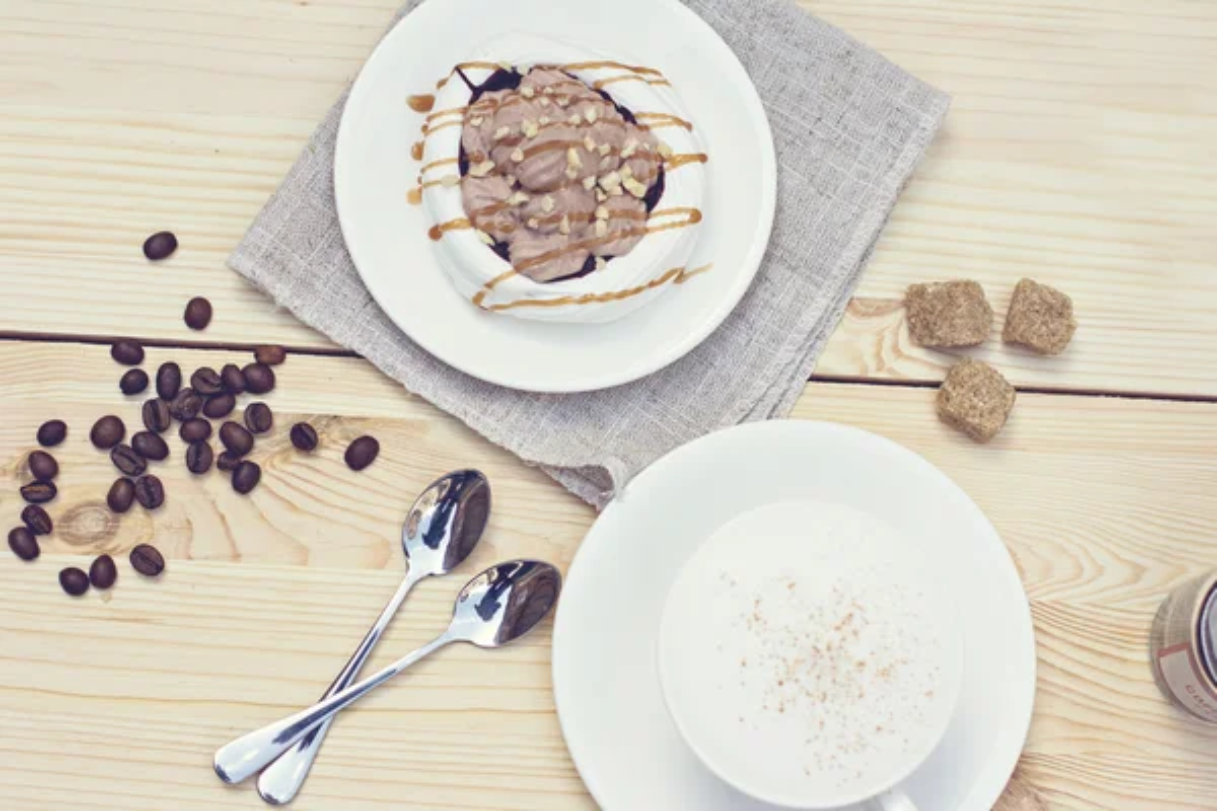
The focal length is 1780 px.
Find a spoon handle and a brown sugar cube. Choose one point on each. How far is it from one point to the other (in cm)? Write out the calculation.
Spoon handle: pixel (305, 722), depth ≈ 57.2 cm
Brown sugar cube: pixel (948, 315), depth ≈ 58.8 cm
Difference across the image ≈ 24.7 cm
Depth difference = 58.8 − 57.2 = 1.6 cm
Straight-line distance = √(difference across the image² + depth difference²) = √(24.7² + 1.6²) = 24.8 cm
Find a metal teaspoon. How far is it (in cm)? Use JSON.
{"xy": [471, 621], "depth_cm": 58.1}
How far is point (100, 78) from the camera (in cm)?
61.1
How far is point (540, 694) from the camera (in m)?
0.583
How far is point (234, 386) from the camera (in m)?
0.593
